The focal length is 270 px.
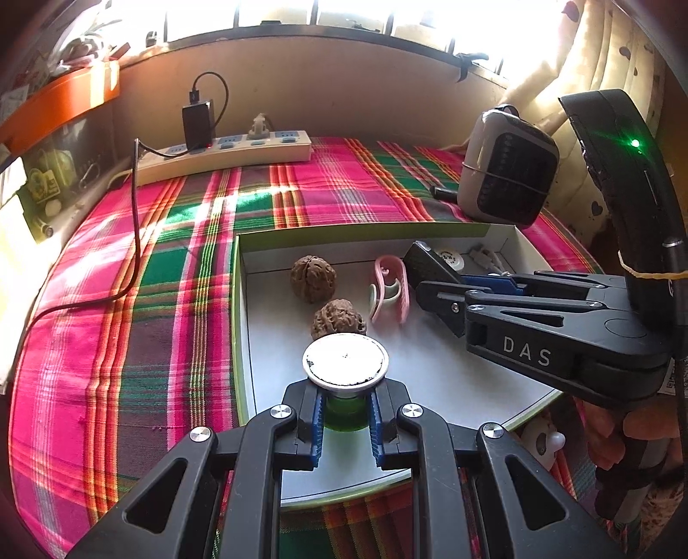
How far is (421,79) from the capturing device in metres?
0.374

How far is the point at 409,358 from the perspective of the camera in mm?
150

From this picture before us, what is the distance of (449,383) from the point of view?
5.56 inches

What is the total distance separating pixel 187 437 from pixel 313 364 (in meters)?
0.055

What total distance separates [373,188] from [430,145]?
313 mm

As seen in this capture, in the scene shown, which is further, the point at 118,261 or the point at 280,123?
the point at 280,123

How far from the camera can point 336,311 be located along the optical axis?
13.2 centimetres

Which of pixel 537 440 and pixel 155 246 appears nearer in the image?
pixel 537 440

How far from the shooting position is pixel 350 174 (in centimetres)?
30.7

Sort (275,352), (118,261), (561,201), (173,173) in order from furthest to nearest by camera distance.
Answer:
(561,201)
(173,173)
(118,261)
(275,352)

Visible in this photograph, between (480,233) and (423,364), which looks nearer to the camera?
(423,364)

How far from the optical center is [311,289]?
0.490 ft

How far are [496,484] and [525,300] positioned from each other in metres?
0.074

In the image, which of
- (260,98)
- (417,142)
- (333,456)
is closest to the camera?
(333,456)

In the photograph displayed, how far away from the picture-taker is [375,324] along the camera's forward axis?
16.2cm

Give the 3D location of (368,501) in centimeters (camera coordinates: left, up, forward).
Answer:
(-1.1, -9.8, 9.6)

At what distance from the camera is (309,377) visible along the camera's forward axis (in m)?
0.097

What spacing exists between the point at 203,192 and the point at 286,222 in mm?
121

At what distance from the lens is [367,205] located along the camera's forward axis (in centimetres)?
25.5

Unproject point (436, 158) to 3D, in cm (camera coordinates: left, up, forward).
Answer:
(-16.7, 24.4, 41.7)

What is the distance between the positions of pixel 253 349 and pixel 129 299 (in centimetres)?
11.0

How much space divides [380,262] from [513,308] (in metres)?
0.099

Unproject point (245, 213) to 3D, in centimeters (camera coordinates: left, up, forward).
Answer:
(9.1, 7.3, 22.6)
